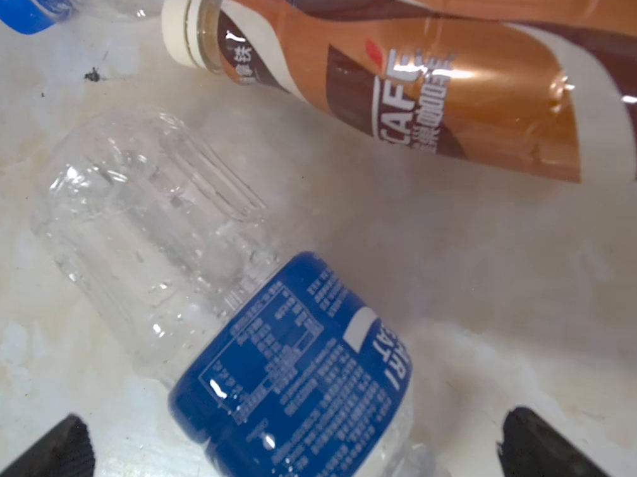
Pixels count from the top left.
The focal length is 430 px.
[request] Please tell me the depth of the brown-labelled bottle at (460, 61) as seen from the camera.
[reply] Around 4.4 inches.
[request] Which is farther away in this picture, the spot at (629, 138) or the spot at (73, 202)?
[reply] It would be the spot at (73, 202).
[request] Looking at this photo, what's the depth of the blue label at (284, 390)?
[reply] Estimated at 4.1 inches.
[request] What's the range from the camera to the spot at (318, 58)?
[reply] About 5.0 inches.
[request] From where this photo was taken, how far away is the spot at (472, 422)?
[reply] Somewhere near 6.5 inches.
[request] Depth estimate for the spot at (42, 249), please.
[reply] That's 7.4 inches.
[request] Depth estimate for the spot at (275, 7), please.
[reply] The spot at (275, 7) sits about 5.3 inches away.
